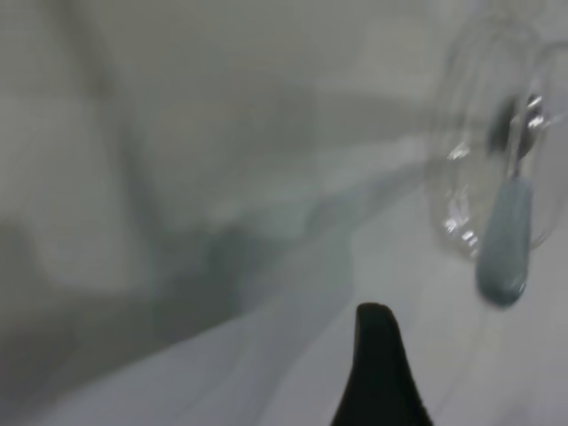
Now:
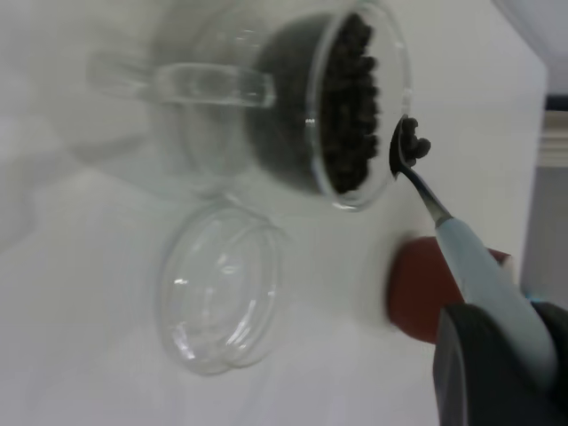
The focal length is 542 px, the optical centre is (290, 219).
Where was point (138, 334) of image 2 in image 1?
[406, 197]
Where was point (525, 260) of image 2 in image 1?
out of view
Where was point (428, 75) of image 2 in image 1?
out of view
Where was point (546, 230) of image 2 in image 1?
out of view
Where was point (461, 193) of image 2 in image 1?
out of view
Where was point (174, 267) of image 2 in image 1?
[441, 111]
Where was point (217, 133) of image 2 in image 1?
out of view
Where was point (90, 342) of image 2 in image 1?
[365, 200]
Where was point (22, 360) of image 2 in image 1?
[305, 215]
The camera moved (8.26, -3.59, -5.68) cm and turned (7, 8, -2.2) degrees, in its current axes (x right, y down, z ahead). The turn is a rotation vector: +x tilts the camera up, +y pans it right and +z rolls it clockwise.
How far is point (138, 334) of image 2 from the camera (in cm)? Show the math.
Match in image 1: (406, 197)
Lens distortion: small
Corrected for the turn = (406, 197) rotated by (-7, -8, 2.2) degrees = (328, 266)
Parallax in x = 328 - 138 = 190 px
Pixels from centre = 328 - 290 = 38 px
Depth = (focal length * move right - pixels from centre * move ahead) / parallax = (542 * 8.26 - 38 * (-5.68)) / 190 = (4476.92 - (-215.84)) / 190 = 4692.76 / 190 = 24.7 cm
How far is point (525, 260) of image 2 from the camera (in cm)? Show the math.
Match in image 1: out of view, so can't triangulate
Depth by eye ~ 164.2 cm
